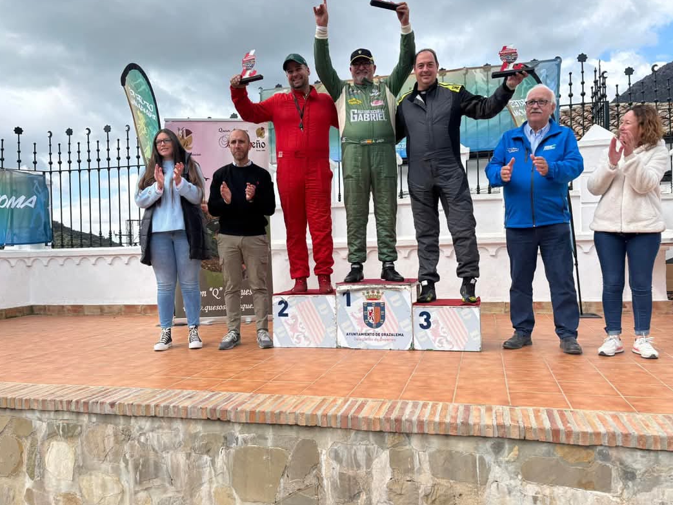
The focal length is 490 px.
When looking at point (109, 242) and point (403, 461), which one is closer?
point (403, 461)

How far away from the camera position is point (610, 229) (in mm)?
3375

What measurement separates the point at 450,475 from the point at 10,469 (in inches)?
99.1

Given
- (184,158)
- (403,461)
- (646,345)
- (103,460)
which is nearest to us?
(403,461)

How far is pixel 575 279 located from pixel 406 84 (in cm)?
623

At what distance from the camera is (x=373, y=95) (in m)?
4.03

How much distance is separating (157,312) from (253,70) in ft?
14.1

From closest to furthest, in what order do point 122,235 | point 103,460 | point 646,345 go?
point 103,460, point 646,345, point 122,235

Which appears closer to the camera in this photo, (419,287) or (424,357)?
(424,357)

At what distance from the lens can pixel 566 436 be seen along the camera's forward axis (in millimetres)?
2034

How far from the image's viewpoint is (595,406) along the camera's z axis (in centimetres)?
232

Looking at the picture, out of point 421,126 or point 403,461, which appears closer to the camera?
point 403,461

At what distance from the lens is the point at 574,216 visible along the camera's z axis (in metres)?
6.33

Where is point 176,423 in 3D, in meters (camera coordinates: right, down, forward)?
(-0.83, 0.89, 2.53)

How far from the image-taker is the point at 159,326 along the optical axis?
19.2 ft

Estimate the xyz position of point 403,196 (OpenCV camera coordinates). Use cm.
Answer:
(109, -91, 798)

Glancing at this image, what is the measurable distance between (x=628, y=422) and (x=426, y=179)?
227 cm

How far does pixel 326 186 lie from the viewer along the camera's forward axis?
4.11 meters

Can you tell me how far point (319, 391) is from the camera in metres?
2.73

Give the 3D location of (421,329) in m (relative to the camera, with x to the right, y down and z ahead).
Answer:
(0.66, 0.60, 3.83)

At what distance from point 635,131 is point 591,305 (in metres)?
3.16

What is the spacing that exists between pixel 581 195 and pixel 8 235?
806 cm

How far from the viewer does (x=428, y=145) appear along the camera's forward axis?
383 centimetres
